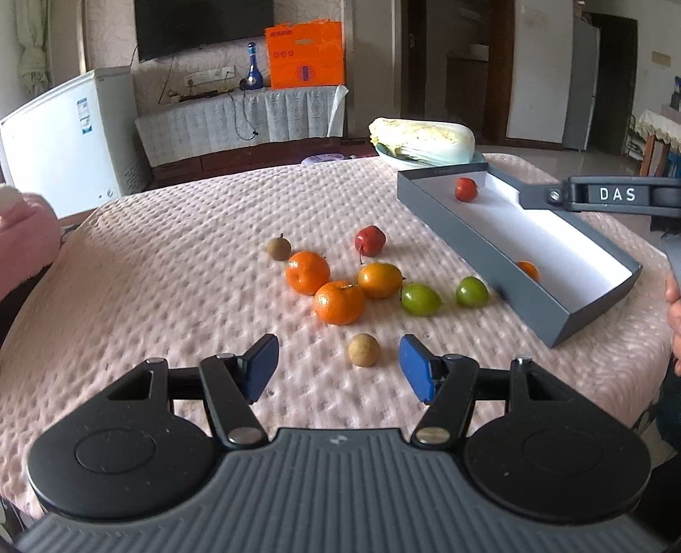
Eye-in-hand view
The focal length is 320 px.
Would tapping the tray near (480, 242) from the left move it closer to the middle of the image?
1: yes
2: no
2
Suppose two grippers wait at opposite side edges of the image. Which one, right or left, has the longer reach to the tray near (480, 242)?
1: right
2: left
2
